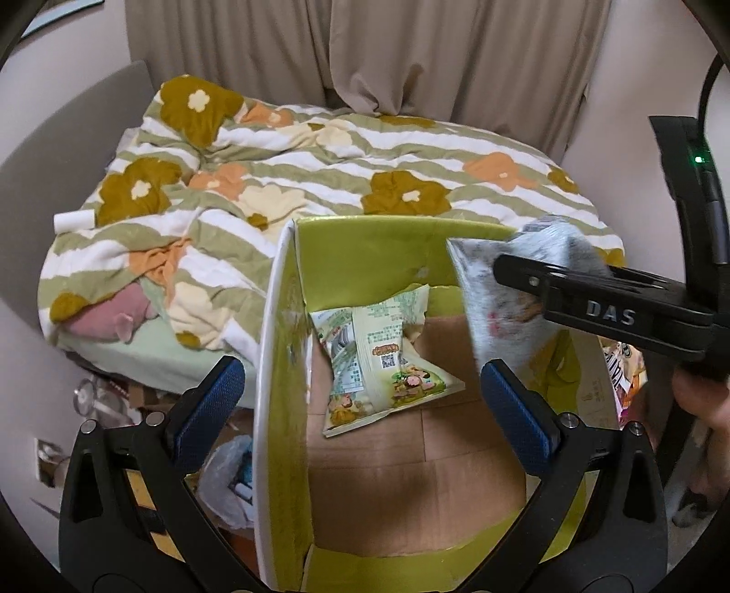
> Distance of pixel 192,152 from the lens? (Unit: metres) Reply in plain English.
Roughly 0.723m.
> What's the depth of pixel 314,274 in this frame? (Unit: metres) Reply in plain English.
0.241m from the camera.
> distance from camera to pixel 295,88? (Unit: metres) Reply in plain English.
It's about 1.015m away.
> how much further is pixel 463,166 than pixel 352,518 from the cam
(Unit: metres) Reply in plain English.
About 0.675m.
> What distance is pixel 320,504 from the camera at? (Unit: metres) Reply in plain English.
Approximately 0.183m.
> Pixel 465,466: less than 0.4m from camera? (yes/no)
Yes
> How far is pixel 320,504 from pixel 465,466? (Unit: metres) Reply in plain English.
Best guess: 0.140m.
